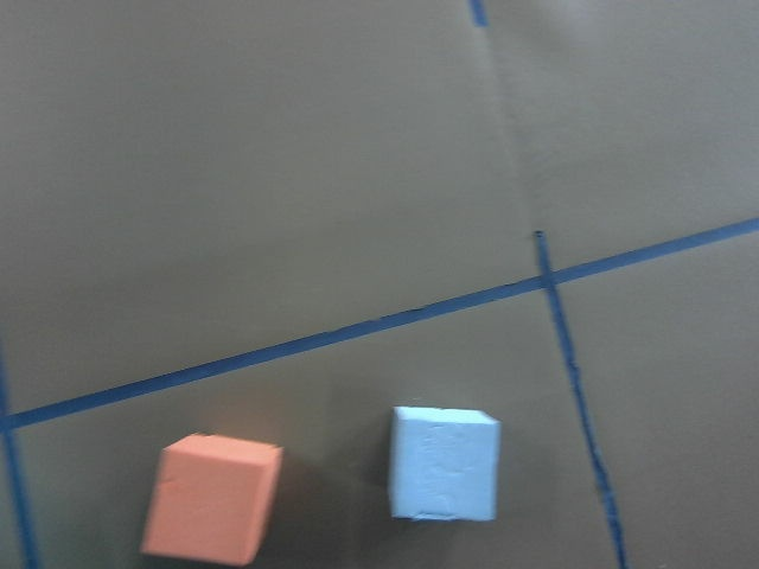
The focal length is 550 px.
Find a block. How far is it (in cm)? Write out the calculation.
Pixel: (444, 453)
Opposite edges: (390, 462), (496, 467)
Size in pixels = sqrt((496 - 390)^2 + (467 - 462)^2) = 106 px
True size ≈ 6.5 cm
Distance from the camera = focal length * true size / size in pixels = 550 * 6.5 / 106 = 33.7 cm
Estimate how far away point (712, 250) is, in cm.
42.7
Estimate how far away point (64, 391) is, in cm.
38.7
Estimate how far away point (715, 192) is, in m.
0.432
